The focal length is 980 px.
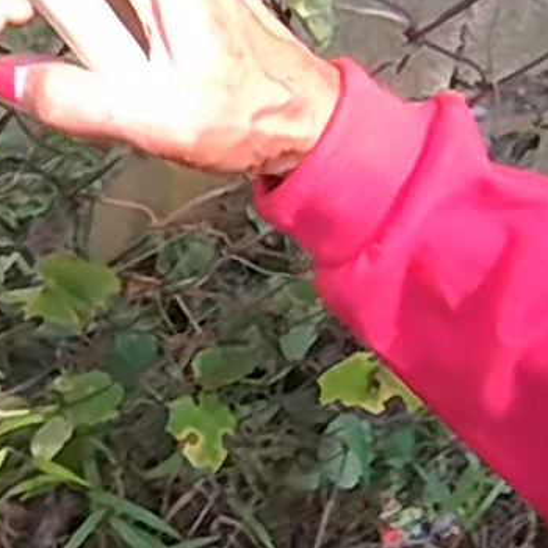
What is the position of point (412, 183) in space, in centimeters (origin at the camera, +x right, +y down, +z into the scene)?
(3.9, -2.6, 27.8)

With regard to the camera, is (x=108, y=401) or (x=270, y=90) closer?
(x=270, y=90)

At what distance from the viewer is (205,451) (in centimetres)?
71.6

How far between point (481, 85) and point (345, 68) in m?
0.844

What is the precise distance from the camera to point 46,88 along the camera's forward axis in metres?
0.244

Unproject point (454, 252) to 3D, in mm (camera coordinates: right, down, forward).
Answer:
(53, -7, 294)

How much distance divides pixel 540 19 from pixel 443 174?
0.798 m

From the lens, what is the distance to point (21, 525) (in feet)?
2.894

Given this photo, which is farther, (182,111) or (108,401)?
(108,401)

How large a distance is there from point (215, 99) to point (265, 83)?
0.019 m

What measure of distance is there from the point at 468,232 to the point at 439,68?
814 mm

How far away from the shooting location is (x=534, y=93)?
113.5 centimetres

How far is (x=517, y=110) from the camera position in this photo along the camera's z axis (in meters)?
1.137

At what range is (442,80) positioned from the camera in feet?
3.505

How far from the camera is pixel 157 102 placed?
24.6cm

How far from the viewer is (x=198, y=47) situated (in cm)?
25.6

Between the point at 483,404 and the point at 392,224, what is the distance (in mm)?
81

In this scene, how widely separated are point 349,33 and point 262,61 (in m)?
0.730

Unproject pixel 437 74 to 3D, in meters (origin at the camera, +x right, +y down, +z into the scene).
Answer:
(0.176, -0.217, 1.064)

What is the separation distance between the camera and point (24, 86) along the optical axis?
0.250m
